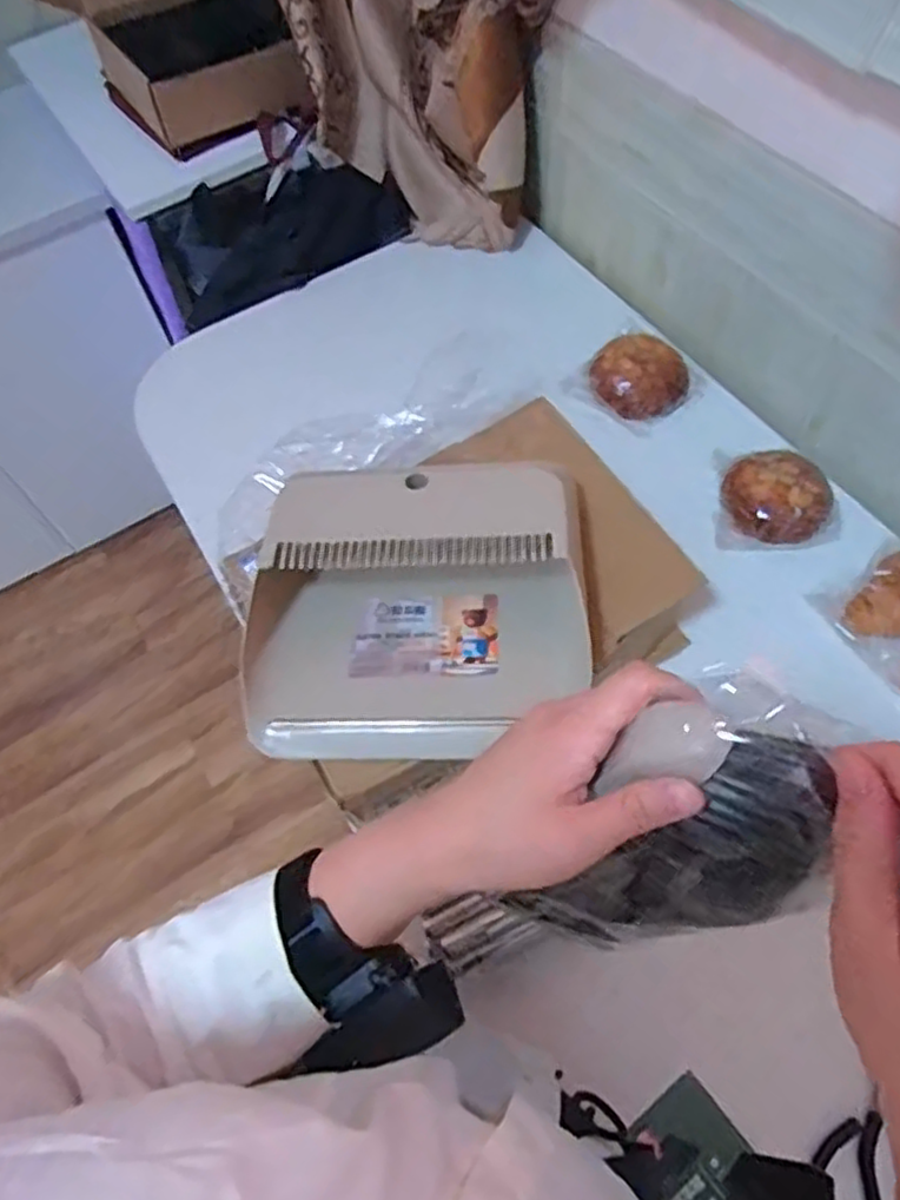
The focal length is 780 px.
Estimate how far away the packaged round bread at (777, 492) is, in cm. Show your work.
Opposite edges: (719, 498), (834, 498)
Actual span: about 11.6 cm
Span in pixels = 834 - 719 = 115 px
Depth = focal length * actual span / span in pixels = 780 * 11.6 / 115 = 78.7 cm
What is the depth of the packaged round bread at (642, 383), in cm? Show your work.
Opposite edges: (599, 418), (679, 349)
Actual span: about 12.0 cm
Span in pixels = sqrt((679 - 599)^2 + (418 - 349)^2) = 106 px
Depth = focal length * actual span / span in pixels = 780 * 12.0 / 106 = 88.3 cm
